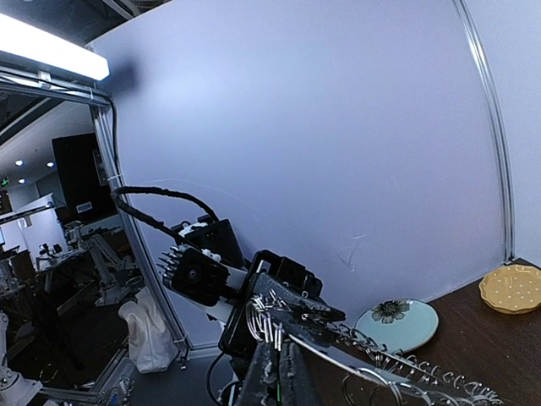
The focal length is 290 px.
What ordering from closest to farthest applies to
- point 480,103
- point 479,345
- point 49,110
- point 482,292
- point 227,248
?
point 227,248 → point 479,345 → point 482,292 → point 480,103 → point 49,110

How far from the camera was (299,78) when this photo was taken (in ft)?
2.03

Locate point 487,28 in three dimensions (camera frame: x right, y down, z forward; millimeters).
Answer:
(561, -453, 516)

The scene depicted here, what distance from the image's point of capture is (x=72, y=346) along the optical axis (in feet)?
5.37

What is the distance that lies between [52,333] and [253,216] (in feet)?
6.47

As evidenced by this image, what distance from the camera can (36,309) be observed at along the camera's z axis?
1.39 m

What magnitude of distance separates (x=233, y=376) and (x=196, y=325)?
197 mm

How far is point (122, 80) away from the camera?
616 millimetres

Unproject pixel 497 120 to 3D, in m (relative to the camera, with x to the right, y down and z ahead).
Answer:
(0.615, -0.220, 0.605)

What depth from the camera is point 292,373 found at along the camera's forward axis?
0.07 meters

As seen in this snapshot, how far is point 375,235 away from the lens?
68.4 centimetres

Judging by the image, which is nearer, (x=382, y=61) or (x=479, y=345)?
(x=479, y=345)

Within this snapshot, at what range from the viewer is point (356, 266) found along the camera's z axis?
697 millimetres

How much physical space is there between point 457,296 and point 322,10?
788 mm

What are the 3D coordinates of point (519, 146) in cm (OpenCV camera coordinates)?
(64.7, -14.1, 55.6)

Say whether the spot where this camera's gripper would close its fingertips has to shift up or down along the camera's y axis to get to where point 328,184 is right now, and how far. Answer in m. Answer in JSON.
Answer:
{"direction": "up", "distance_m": 0.091}

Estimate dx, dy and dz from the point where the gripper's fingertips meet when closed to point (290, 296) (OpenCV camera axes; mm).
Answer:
(10, 15, 108)

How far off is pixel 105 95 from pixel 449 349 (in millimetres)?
969

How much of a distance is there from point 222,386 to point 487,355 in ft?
1.87

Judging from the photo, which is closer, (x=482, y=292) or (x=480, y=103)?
(x=482, y=292)

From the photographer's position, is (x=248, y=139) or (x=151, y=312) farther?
(x=151, y=312)

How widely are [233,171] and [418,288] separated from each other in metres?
0.58

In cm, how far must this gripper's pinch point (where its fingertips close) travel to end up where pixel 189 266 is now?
12.5

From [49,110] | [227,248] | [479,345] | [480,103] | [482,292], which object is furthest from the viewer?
[49,110]

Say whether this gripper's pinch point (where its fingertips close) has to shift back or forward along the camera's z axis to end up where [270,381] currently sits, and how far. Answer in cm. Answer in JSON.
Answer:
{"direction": "back", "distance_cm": 2.3}

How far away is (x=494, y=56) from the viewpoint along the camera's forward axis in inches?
21.09

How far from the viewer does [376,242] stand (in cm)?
68.7
